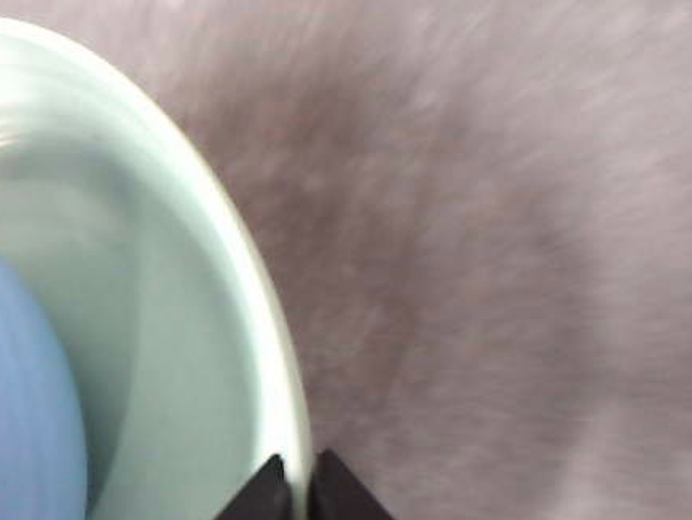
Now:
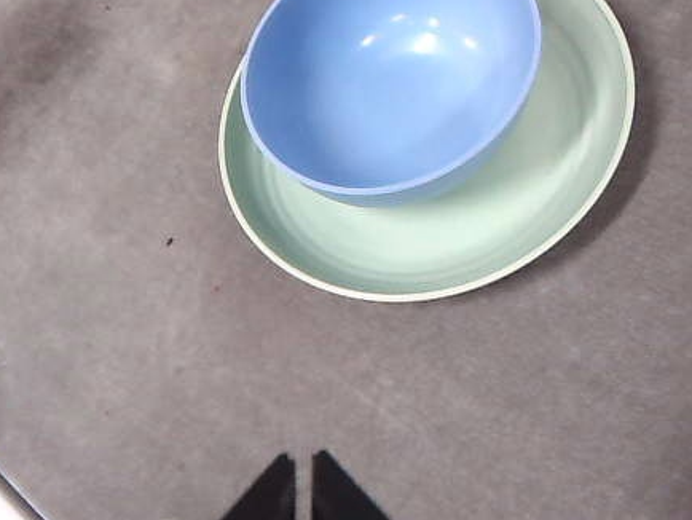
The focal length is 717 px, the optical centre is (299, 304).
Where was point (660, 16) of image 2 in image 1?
[405, 110]
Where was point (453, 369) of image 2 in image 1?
out of view
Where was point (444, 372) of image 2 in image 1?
out of view
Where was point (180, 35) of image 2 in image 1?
out of view
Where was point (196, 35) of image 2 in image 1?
out of view
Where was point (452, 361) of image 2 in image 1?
out of view
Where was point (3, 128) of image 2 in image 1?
out of view
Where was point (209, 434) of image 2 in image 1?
out of view
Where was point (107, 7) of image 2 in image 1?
out of view
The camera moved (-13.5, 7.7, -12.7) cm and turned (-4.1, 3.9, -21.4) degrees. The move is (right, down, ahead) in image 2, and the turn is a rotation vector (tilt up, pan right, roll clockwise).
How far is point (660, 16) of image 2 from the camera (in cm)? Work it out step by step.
Same point in image 1: (405, 110)
Lens distortion: small
With the camera's turn undone = (405, 110) rotated by (4.1, -3.9, 21.4) degrees = (432, 101)
Disparity in x = 432 - 660 = -228 px
Pixels from centre = 432 - 299 = 133 px
Depth = (focal length · move right - pixels from centre · move ahead) / disparity = (717 · (-13.5) - 133 · (-12.7)) / (-228) = (-9679.5 - (-1689.1)) / (-228) = -7990.4 / (-228) = 35.0 cm
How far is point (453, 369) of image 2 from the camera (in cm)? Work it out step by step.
Same point in image 1: out of view, so can't triangulate
Estimated depth ≈ 32.9 cm
